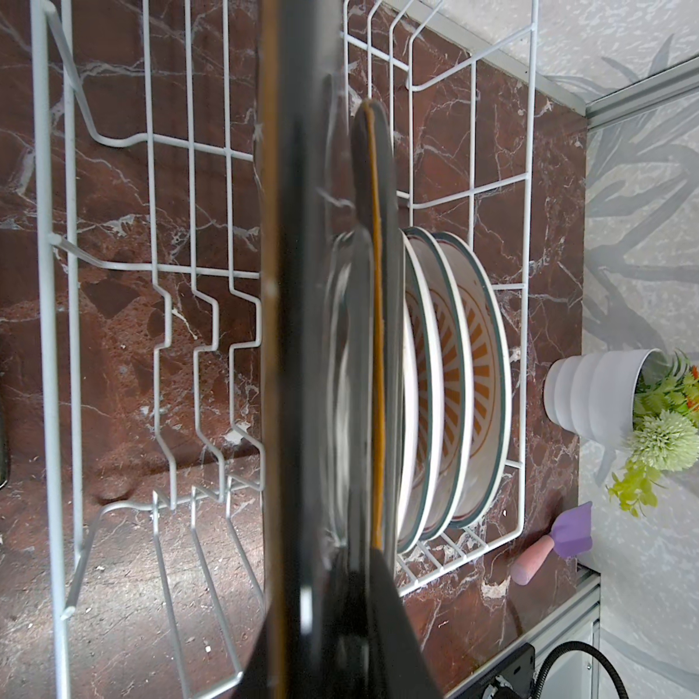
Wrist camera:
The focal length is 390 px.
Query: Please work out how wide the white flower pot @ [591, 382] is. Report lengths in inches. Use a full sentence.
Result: The true width of the white flower pot @ [591, 382] is 4.3 in.
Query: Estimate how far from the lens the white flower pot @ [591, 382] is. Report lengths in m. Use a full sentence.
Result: Looking through the camera, the white flower pot @ [591, 382] is about 0.500 m away.
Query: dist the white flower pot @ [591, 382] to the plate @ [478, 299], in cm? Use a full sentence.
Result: The white flower pot @ [591, 382] and the plate @ [478, 299] sit about 38.6 cm from each other.
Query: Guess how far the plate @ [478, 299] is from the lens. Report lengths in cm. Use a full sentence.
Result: The depth of the plate @ [478, 299] is 21.0 cm.
